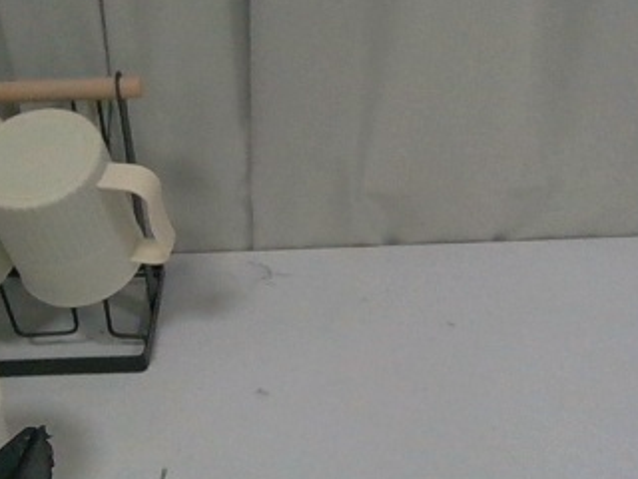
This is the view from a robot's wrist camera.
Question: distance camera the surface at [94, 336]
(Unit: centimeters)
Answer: 53.0 cm

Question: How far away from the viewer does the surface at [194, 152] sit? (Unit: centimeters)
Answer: 58.3 cm

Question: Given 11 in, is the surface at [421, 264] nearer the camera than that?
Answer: no

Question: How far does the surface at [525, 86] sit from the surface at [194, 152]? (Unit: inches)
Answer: 9.5 in

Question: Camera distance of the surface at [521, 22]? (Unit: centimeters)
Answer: 53.6 cm

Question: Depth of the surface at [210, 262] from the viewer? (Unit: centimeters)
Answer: 63.1 cm

